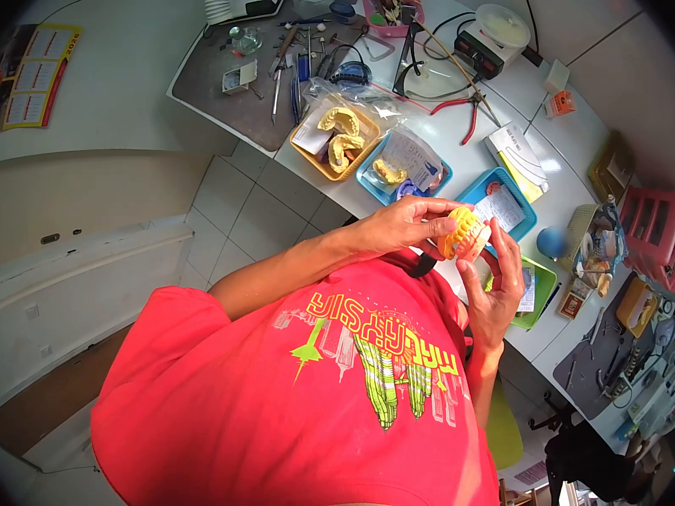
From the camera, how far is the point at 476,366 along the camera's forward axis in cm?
28.7

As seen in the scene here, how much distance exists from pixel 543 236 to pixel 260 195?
4.528 feet

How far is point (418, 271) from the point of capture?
366mm

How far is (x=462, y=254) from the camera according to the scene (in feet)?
0.894

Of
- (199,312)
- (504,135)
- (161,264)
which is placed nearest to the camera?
(199,312)

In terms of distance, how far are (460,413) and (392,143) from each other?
0.410 metres

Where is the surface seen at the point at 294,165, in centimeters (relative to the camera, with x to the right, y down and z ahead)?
(-9.3, -19.2, 53.8)

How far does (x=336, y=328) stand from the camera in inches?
8.98

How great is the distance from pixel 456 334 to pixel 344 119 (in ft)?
1.264

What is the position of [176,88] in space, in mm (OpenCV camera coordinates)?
(-485, -509, 556)

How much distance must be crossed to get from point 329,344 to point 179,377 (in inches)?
5.03

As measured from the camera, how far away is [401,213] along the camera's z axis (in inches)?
11.12

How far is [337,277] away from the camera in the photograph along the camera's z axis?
0.320 meters

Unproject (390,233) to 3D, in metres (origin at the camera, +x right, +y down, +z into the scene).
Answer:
(0.056, -0.021, 0.274)

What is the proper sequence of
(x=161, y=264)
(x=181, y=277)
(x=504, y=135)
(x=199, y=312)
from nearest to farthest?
(x=199, y=312) → (x=504, y=135) → (x=161, y=264) → (x=181, y=277)

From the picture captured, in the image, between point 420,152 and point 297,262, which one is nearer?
point 297,262

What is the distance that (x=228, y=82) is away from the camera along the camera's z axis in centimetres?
48.8

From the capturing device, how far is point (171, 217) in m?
1.741

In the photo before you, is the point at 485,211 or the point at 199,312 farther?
the point at 485,211

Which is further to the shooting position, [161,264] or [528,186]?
[161,264]

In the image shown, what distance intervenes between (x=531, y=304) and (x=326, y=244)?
16.98 inches

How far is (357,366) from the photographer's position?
0.197 m

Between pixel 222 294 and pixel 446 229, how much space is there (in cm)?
29.0
